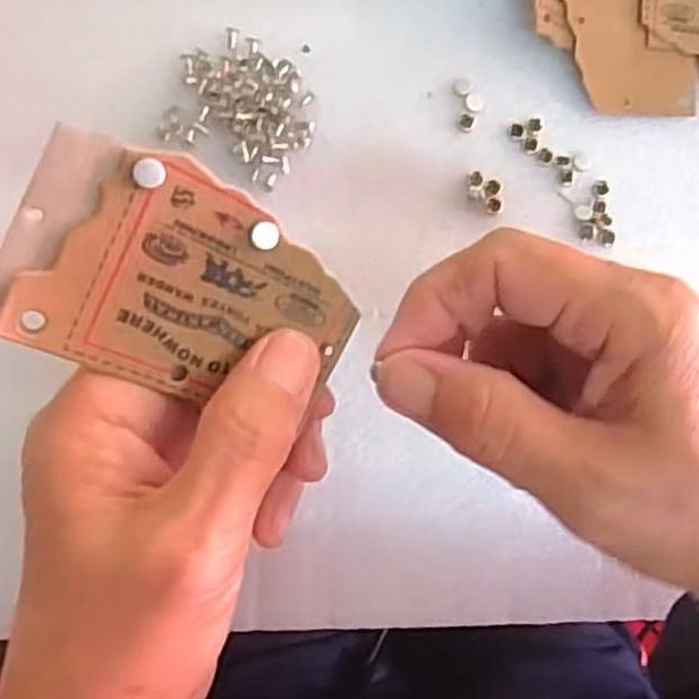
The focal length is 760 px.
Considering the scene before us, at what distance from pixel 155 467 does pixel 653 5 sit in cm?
24.9

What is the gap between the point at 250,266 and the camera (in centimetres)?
19.8

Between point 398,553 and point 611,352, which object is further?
point 398,553

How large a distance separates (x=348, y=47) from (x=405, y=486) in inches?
6.42

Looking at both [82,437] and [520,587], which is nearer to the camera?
[82,437]

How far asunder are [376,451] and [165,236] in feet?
0.363

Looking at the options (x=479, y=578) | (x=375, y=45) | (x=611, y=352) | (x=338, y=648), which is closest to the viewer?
(x=611, y=352)

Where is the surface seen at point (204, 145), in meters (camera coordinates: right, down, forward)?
(-0.050, -0.071, 0.277)

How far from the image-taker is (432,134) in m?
0.285

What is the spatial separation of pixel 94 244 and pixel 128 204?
1.2 centimetres

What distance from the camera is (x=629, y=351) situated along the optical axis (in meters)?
0.172

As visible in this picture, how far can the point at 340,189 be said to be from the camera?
28.2 cm

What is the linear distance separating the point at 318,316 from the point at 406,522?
0.094m

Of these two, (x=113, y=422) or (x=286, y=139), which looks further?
(x=286, y=139)

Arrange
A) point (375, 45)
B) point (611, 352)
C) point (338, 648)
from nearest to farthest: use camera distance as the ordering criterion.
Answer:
point (611, 352)
point (375, 45)
point (338, 648)

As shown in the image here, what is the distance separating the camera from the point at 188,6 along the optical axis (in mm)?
286

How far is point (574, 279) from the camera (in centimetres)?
17.8

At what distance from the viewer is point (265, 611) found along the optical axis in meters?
0.259

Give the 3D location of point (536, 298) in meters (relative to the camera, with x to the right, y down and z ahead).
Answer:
(0.046, -0.012, 0.183)

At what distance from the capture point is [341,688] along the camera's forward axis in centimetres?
36.2

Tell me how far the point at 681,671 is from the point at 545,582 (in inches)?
2.22

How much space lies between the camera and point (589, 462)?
0.566 feet

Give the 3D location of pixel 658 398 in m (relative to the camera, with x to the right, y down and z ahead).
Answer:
(0.072, 0.011, 0.168)
